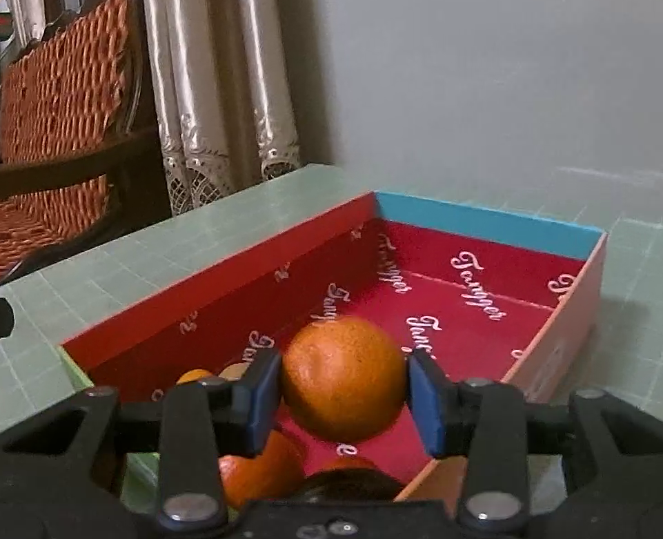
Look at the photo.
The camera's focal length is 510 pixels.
Of point 334,453 and point 355,390, the more remote from the camera is point 334,453.
From the viewpoint of this photo, point 595,300 is 26.1 centimetres away.
Comparing point 25,213 and point 67,298, the smaller distance from the camera belongs to point 67,298.
